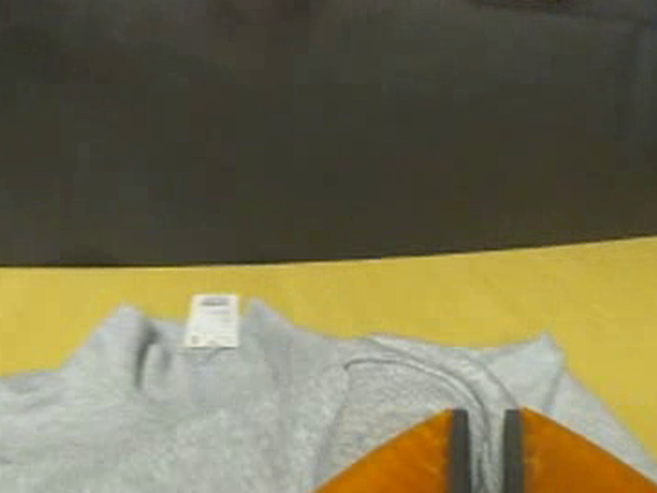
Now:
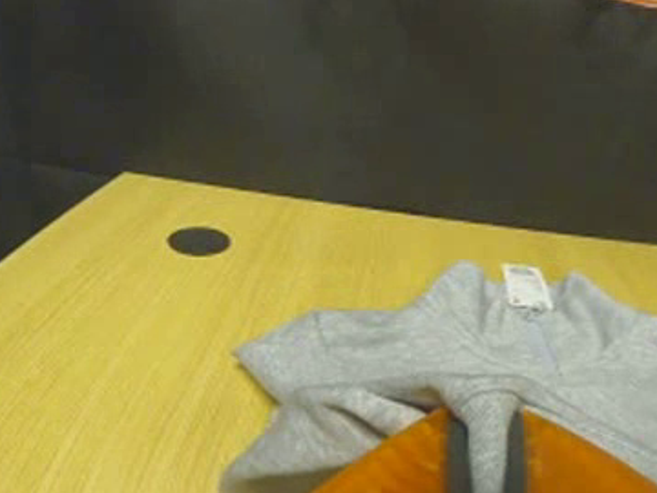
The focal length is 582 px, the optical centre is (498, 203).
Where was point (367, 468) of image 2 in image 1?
on the gripper
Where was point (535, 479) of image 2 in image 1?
on the gripper
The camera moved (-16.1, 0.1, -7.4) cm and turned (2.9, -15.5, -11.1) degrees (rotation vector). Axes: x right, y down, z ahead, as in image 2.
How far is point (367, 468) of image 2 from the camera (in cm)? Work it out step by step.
Match in image 1: it moves with the camera, so can't triangulate
Depth ≈ 10.7 cm
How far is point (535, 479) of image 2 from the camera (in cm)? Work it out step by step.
Match in image 1: it moves with the camera, so can't triangulate
Depth ≈ 10.5 cm
